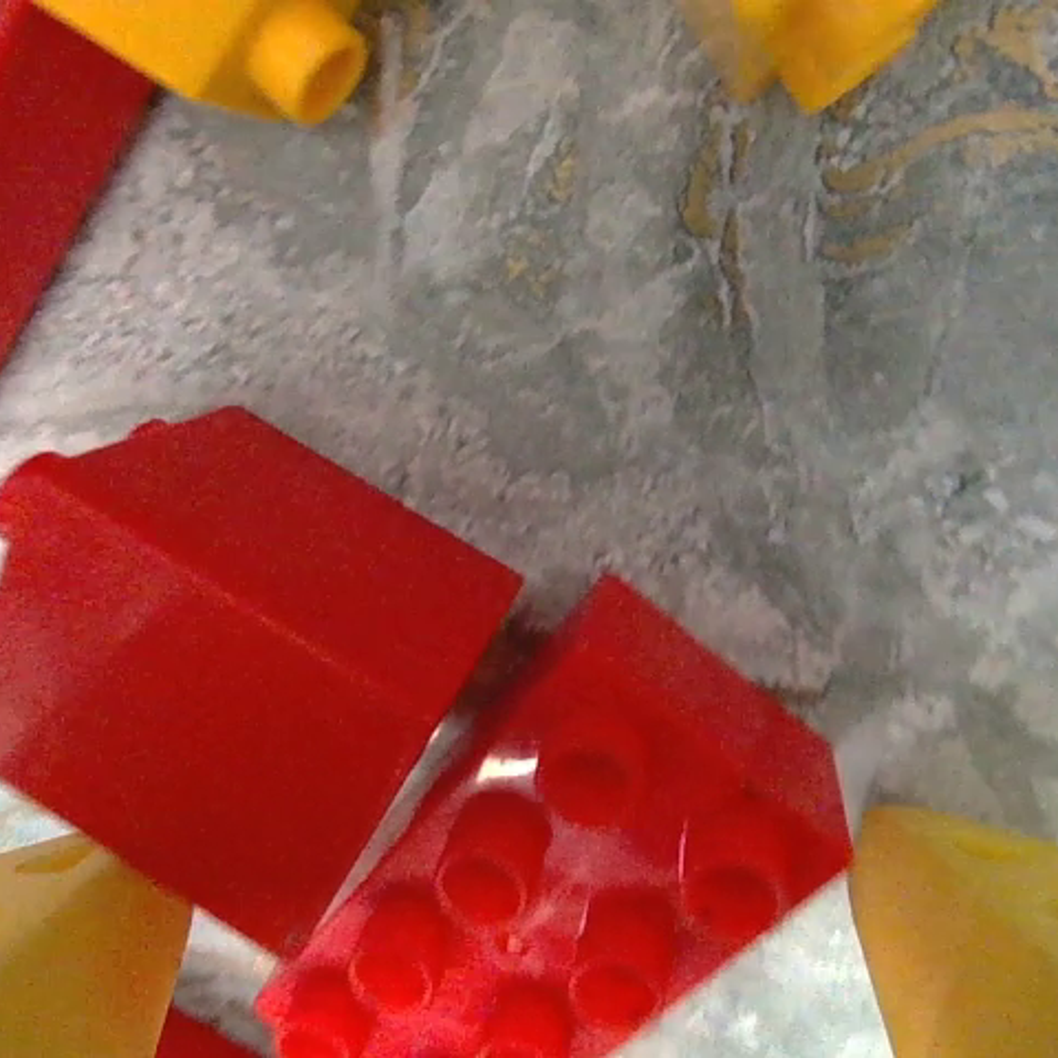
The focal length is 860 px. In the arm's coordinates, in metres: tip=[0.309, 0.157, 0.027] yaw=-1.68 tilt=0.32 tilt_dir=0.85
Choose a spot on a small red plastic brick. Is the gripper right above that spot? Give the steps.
Small red plastic brick: pixel (638, 810)
Spot straight below the gripper: (521, 855)
Offset right in the picture: about 0.013 m
Offset up in the picture: about 0.013 m
Picture right, in the arm's axes = (cos(yaw), sin(yaw)) = (cos(-1.68), sin(-1.68)) = (-0.109, -0.994)
Picture up, in the arm's axes = (-sin(yaw), cos(yaw)) = (0.994, -0.109)
Move = offset right * picture right + offset up * picture up = 0.013 * (-0.109, -0.994) + 0.013 * (0.994, -0.109) = (0.012, -0.014) m
Goal = tip + move = (0.309, 0.157) + (0.012, -0.014) = (0.321, 0.143) m
Distance to move = sqrt(0.012^2 + (-0.014)^2) = 0.018 m
Lined up (within 0.02 m)? 0.018 < 0.02, so yes
